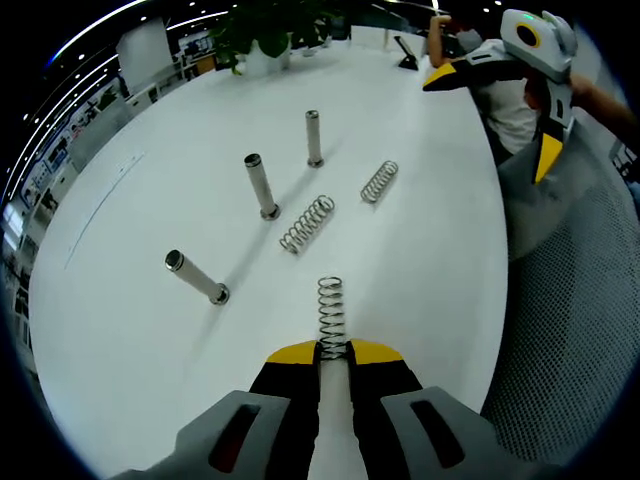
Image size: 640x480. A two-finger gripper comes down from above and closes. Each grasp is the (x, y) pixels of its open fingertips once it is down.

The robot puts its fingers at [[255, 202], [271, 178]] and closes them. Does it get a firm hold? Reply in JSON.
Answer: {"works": true}

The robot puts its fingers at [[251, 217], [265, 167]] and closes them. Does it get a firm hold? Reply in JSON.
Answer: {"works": true}

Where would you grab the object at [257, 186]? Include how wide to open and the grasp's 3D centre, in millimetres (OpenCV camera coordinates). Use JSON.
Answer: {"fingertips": [[241, 197], [282, 181]], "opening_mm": 34, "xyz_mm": [-51, -41, 154]}

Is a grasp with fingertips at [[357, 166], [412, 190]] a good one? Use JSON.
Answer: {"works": true}

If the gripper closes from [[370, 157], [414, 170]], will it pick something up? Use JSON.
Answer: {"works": false, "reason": "slips"}

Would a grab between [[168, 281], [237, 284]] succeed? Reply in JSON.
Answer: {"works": true}

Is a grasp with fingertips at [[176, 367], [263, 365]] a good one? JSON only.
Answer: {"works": false, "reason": "misses"}

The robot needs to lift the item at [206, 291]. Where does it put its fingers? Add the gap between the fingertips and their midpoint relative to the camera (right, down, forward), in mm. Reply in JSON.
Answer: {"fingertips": [[174, 279], [230, 280]], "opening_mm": 46, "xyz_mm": [-81, 24, 115]}

